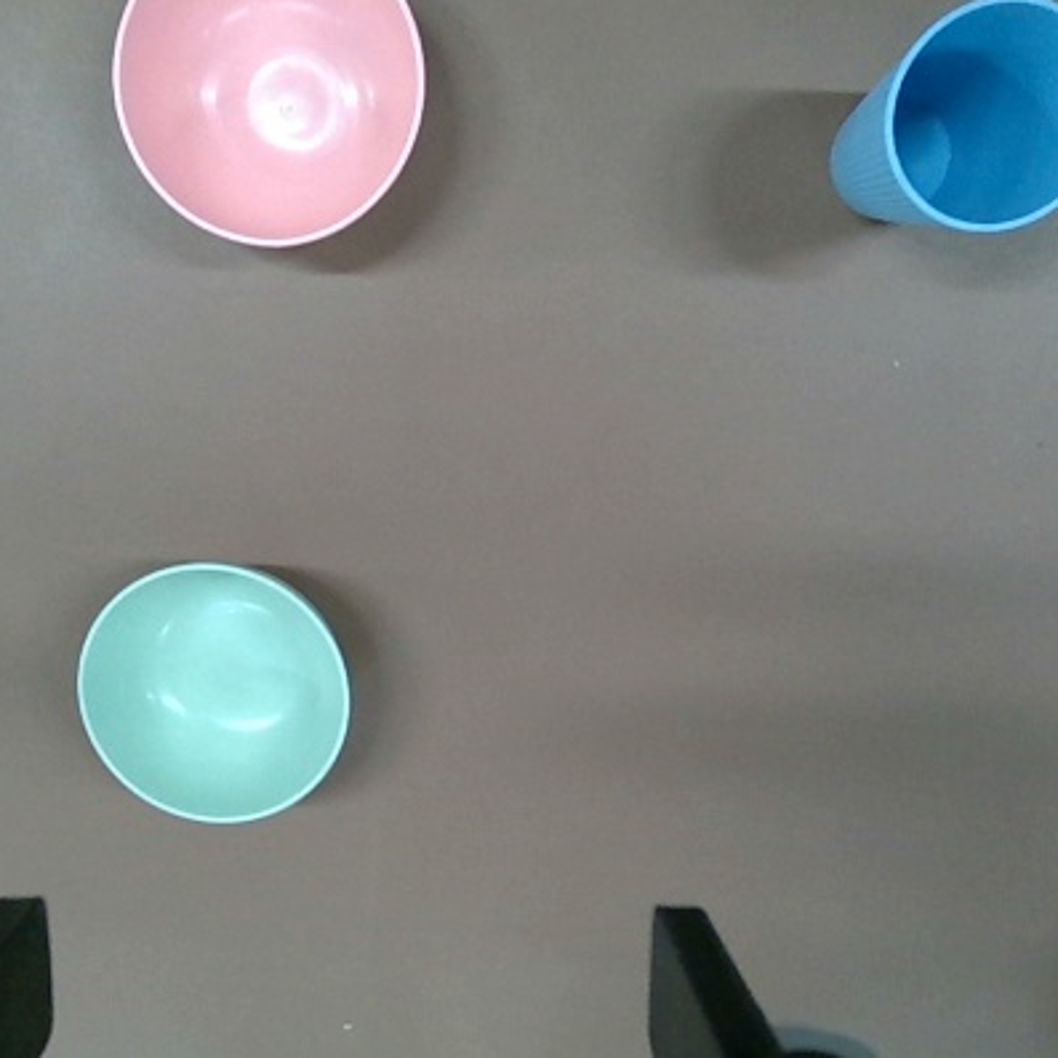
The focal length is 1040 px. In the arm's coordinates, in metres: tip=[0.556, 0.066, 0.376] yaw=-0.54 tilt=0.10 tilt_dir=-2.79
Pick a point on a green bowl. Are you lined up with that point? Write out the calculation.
Green bowl: at (211, 670)
Spot straight below the gripper: (446, 525)
Gap right in the image: about -0.128 m
Gap up in the image: about -0.078 m
Image right, in the arm's axes = (cos(yaw), sin(yaw)) = (cos(-0.54), sin(-0.54)) = (0.858, -0.514)
Image up, in the arm's axes = (-sin(yaw), cos(yaw)) = (0.514, 0.858)
Move = gap right * image right + gap up * image up = -0.128 * (0.858, -0.514) + (-0.078) * (0.514, 0.858) = (-0.150, -0.001) m
New position = tip + move = (0.556, 0.066) + (-0.150, -0.001) = (0.406, 0.065) m
Length of the move = sqrt((-0.150)^2 + (-0.001)^2) = 0.150 m
Lined up (within 0.02 m)? 0.150 >= 0.02, so no
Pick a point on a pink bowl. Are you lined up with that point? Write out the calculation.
Pink bowl: at (270, 81)
Spot straight below the gripper: (446, 525)
Gap right in the image: about -0.080 m
Gap up in the image: about 0.215 m
Image right, in the arm's axes = (cos(yaw), sin(yaw)) = (cos(-0.54), sin(-0.54)) = (0.858, -0.514)
Image up, in the arm's axes = (-sin(yaw), cos(yaw)) = (0.514, 0.858)
Move = gap right * image right + gap up * image up = -0.080 * (0.858, -0.514) + 0.215 * (0.514, 0.858) = (0.042, 0.226) m
New position = tip + move = (0.556, 0.066) + (0.042, 0.226) = (0.598, 0.292) m
Length of the move = sqrt(0.042^2 + 0.226^2) = 0.230 m
Lined up (within 0.02 m)? 0.230 >= 0.02, so no
